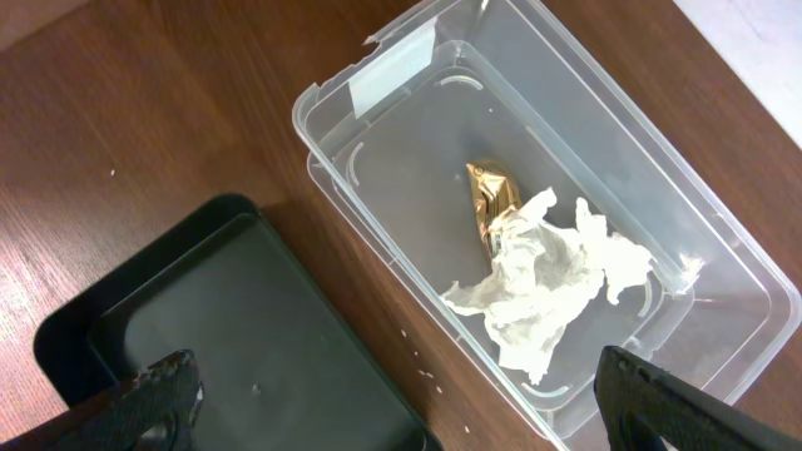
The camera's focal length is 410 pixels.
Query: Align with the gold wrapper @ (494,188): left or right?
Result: right
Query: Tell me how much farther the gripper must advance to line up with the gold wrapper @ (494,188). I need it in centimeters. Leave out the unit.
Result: 24
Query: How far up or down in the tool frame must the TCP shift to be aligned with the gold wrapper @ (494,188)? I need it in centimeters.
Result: 5 down
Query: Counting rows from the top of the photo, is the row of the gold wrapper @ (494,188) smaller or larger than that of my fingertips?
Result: smaller
